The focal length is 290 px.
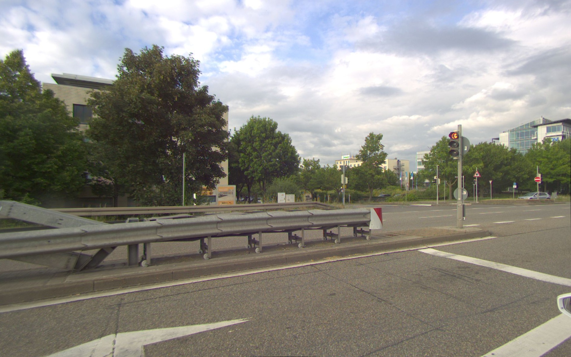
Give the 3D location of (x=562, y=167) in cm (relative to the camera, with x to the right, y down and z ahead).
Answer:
(5718, -263, 6088)

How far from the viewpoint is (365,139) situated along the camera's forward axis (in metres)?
56.4

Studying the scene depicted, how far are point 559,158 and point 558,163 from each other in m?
2.05

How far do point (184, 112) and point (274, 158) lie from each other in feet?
82.3

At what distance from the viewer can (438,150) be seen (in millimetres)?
51011

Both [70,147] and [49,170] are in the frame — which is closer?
[49,170]

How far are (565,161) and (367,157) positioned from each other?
43681 millimetres

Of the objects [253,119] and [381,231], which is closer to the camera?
[381,231]

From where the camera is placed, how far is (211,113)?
16.1 m

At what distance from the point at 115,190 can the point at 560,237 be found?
31.4 metres

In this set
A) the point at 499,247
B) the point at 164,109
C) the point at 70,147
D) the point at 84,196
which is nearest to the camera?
the point at 499,247

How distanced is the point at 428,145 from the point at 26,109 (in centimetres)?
5422

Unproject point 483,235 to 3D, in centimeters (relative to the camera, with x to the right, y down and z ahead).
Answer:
(566, 153, 848)

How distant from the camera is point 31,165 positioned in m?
19.8

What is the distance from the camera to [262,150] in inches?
1648

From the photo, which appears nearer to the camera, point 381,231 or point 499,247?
point 499,247

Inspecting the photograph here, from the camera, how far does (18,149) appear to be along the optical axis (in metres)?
18.2

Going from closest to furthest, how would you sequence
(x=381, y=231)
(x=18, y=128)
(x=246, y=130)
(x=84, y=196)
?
(x=381, y=231) → (x=18, y=128) → (x=84, y=196) → (x=246, y=130)

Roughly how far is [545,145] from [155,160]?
7899cm

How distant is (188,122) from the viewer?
623 inches

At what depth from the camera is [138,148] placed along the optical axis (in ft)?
51.9

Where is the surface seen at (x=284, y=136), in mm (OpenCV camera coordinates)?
(-538, -6384, 43826)

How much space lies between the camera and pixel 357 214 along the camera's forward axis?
7.10 m
